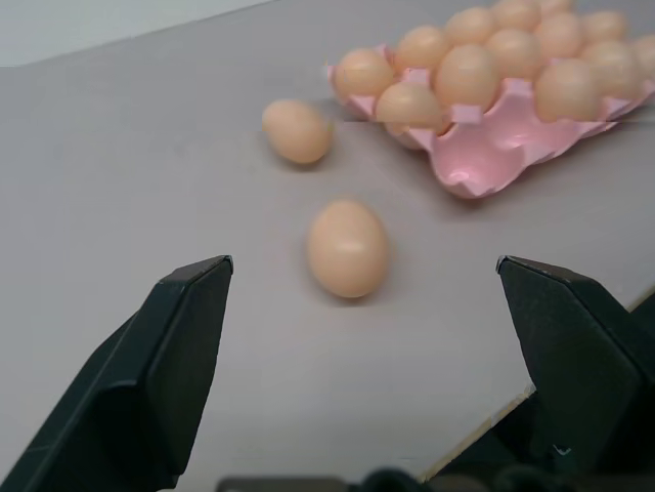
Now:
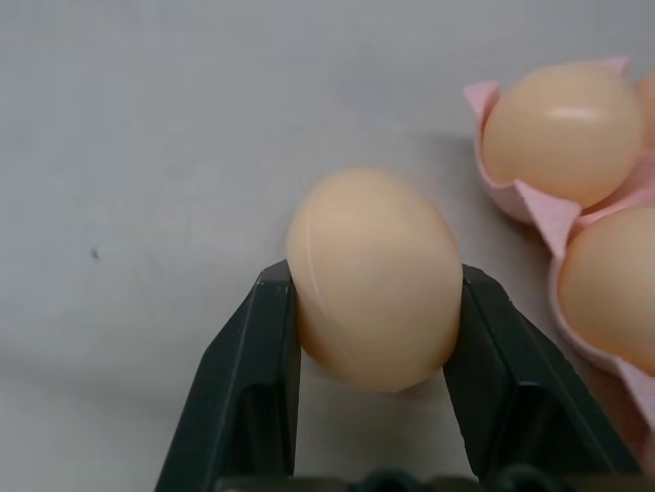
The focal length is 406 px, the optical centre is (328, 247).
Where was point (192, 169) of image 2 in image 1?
[205, 127]
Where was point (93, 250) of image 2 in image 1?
[173, 165]
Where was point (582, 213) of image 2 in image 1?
[377, 91]
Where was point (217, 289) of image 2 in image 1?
[236, 164]
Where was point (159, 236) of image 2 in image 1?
[201, 153]
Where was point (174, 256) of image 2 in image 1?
[211, 159]
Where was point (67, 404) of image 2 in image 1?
[189, 212]
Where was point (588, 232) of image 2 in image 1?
[377, 94]
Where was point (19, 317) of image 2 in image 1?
[153, 193]
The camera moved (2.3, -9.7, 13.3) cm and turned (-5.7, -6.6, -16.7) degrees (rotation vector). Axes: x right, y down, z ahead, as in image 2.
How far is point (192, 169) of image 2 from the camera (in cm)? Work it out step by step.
Match in image 1: (205, 127)
Lens distortion: small
With the camera's turn undone = (205, 127) rotated by (5.7, 6.6, 16.7) degrees = (296, 61)
Parallax in y = 61 - 169 = -108 px
Pixels from centre = 61 - 247 = -186 px
Depth = (focal length · move down - pixels from centre · move ahead) / parallax = (406 · (-9.7) - (-186) · 13.3) / (-108) = (-3938.2 - (-2473.8)) / (-108) = -1464.4 / (-108) = 13.6 cm
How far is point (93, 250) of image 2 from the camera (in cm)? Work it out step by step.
Match in image 1: (173, 165)
Lens distortion: small
With the camera's turn undone = (173, 165) rotated by (5.7, 6.6, 16.7) degrees = (256, 91)
Parallax in x = 256 - 93 = 163 px
Pixels from centre = 256 - 328 = -72 px
Depth = (focal length · move right - pixels from centre · move ahead) / parallax = (406 · 2.3 - (-72) · 13.3) / 163 = (933.8 - (-957.6)) / 163 = 1891.4 / 163 = 11.6 cm
